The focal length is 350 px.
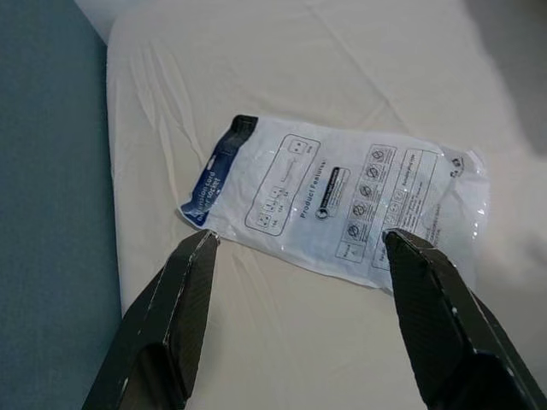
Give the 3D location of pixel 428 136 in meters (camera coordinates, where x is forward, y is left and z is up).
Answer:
(0.392, -0.172, 0.077)

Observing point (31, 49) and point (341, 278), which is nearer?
point (341, 278)

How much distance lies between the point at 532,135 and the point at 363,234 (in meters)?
0.20

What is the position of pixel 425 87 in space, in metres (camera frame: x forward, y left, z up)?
(0.422, -0.181, 0.142)

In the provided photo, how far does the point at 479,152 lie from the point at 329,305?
22.5 centimetres

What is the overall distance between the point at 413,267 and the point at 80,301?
0.38 m

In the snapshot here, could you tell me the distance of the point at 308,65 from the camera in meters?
0.49

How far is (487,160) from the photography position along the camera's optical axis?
0.36 m

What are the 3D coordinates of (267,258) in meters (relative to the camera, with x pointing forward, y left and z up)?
(0.389, 0.009, -0.060)

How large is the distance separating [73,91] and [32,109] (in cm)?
12.2

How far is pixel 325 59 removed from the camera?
49.1 centimetres

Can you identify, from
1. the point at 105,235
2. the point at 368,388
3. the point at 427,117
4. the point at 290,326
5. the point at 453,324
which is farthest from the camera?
the point at 105,235

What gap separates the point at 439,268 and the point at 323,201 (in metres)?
0.31

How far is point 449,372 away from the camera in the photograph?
0.229 ft

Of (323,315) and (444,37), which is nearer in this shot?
(323,315)

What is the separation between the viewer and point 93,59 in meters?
0.61

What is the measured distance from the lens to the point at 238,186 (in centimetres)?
43.1

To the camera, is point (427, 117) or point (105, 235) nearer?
point (427, 117)

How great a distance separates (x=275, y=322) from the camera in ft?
1.18

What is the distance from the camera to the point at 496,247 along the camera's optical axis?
0.33 metres

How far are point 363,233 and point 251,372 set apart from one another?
0.18 metres

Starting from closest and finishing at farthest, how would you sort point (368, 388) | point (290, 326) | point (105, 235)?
point (368, 388) < point (290, 326) < point (105, 235)

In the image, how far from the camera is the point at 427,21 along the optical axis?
466 millimetres
